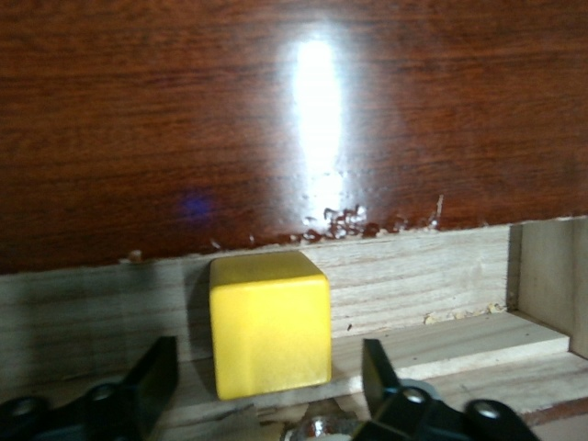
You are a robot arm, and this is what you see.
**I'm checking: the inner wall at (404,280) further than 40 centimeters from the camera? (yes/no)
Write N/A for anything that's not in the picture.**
No

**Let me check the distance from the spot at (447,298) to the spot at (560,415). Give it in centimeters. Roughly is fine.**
8

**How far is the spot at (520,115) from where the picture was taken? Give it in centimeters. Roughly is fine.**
12

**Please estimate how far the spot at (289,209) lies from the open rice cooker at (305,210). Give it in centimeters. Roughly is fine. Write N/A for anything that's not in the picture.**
N/A

